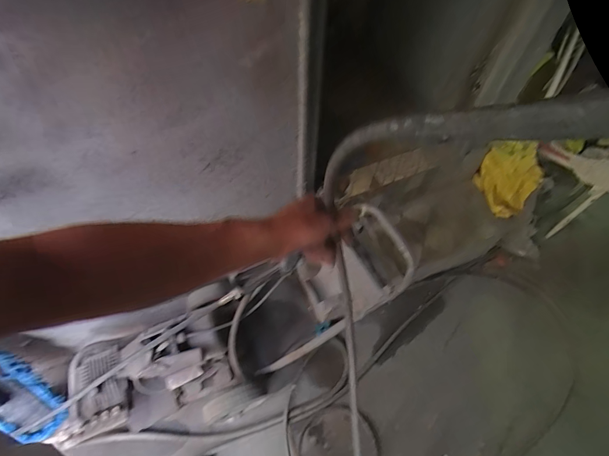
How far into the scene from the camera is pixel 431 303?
4.426 ft

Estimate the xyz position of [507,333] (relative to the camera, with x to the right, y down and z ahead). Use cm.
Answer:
(76.7, 40.0, 127.2)

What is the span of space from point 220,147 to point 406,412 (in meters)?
1.062

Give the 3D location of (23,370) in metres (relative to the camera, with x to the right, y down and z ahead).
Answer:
(-0.794, 0.404, 0.951)

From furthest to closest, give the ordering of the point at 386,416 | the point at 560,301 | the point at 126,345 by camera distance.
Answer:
the point at 560,301
the point at 386,416
the point at 126,345

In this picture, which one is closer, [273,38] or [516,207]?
[273,38]

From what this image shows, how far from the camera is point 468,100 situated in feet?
3.793

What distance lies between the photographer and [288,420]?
3.628ft

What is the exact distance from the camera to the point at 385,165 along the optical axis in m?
1.229

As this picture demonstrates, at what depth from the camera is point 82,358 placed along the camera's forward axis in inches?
39.90

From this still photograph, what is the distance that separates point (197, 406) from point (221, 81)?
1.020m

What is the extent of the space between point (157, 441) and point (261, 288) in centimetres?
59.0

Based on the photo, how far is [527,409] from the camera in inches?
44.53

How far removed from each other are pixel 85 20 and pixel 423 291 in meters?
1.317

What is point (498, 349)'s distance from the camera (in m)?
1.239

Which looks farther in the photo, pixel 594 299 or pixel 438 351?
pixel 594 299

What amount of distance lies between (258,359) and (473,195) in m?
1.104

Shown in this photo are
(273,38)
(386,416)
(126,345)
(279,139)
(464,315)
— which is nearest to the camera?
(273,38)

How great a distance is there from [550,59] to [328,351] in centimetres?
152.6

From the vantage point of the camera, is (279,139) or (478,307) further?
(478,307)

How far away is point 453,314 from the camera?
1320 millimetres

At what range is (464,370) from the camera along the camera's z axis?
121.7 cm

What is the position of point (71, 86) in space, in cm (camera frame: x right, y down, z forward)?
(-38.9, -23.6, 56.3)
